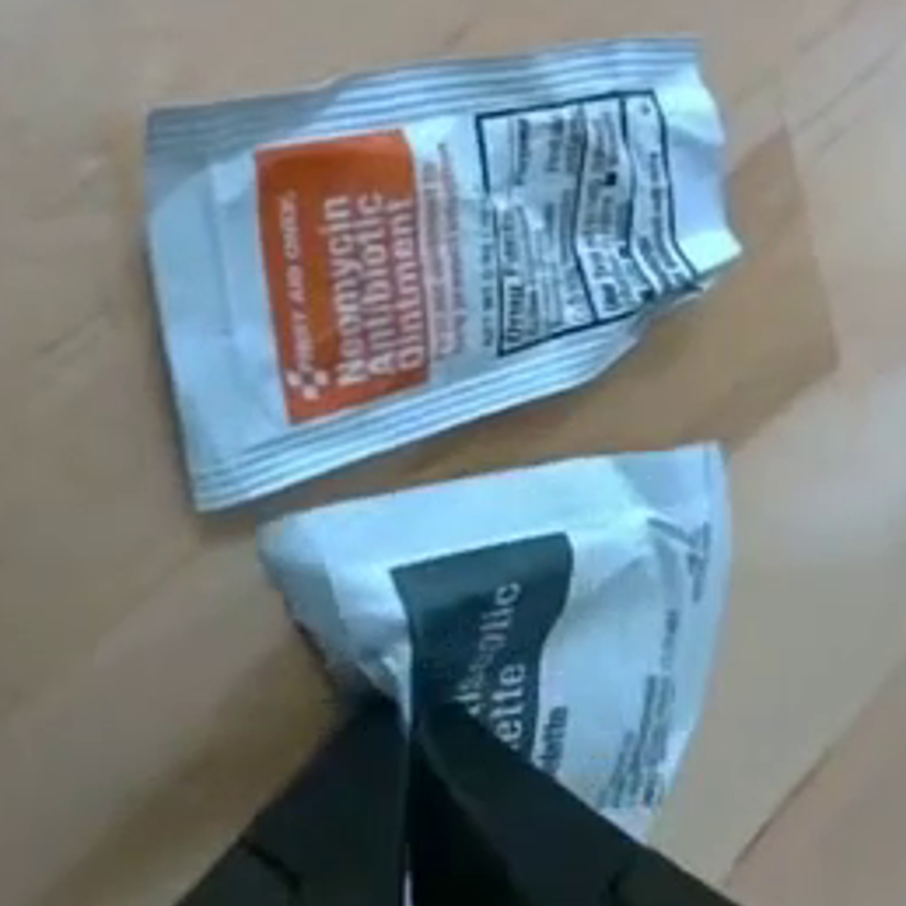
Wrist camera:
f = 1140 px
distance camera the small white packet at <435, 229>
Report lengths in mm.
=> Around 95 millimetres.
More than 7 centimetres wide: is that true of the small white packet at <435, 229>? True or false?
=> False
